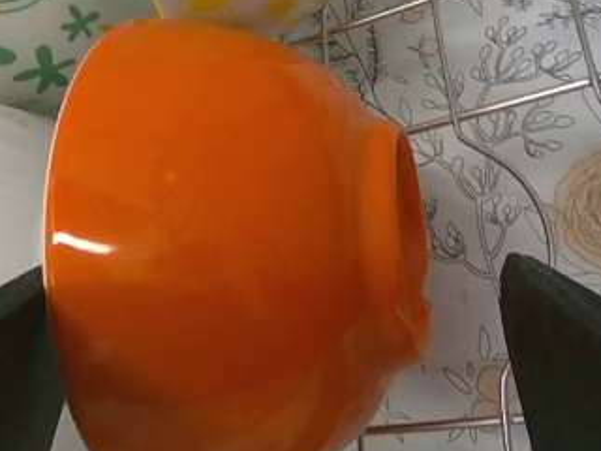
The spot at pixel (x=370, y=19) or the spot at pixel (x=200, y=389), which one's closer? Answer in a sentence.
I'd say the spot at pixel (x=200, y=389).
At what distance from the camera does the spot at pixel (x=76, y=350) appear in cm? Answer in a sentence.
The camera is 12.7 centimetres from the spot at pixel (x=76, y=350).
What is the depth value of the spot at pixel (x=519, y=429) in cm? Tell me briefly.
Roughly 22.5 centimetres from the viewpoint.
At what distance from the camera does the spot at pixel (x=292, y=316) appear in cm? Tell me briefly.
13.4 centimetres or so.
The spot at pixel (x=299, y=438): more than 7 centimetres from the lens or not? True or false?
true
Tell me the distance between the camera and the spot at pixel (x=307, y=94). Use cm. Tell me briefly.
14.9 centimetres from the camera.
